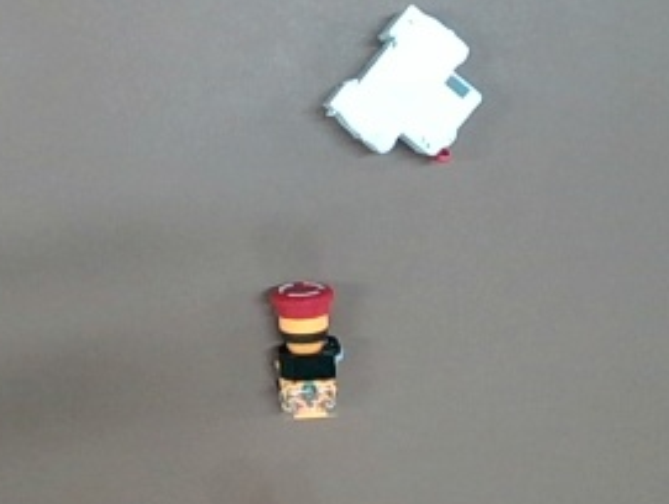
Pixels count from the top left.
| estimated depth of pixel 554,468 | 63.5 cm |
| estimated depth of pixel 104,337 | 58.5 cm |
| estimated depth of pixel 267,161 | 58.4 cm |
